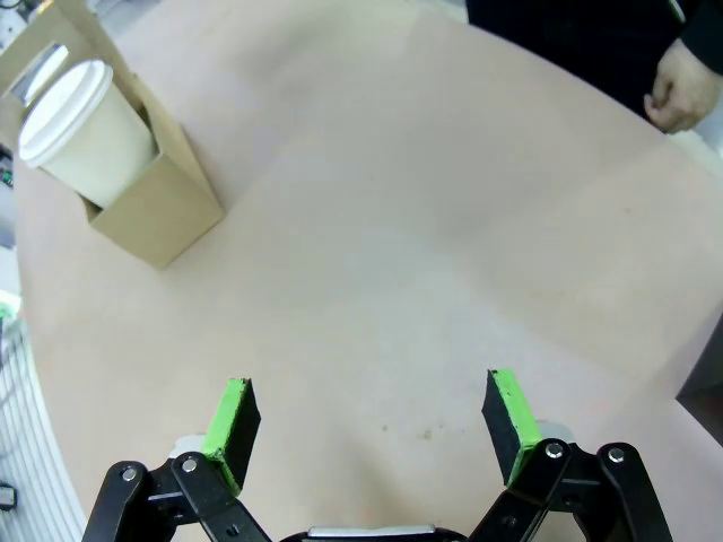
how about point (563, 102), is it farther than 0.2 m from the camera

yes

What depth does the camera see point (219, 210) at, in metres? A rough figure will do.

approx. 0.34 m

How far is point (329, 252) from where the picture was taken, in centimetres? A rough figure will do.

approx. 30 cm

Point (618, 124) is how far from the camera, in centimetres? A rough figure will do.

approx. 28 cm

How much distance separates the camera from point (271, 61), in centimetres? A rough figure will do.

approx. 42 cm

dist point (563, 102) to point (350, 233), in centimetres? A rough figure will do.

approx. 22 cm

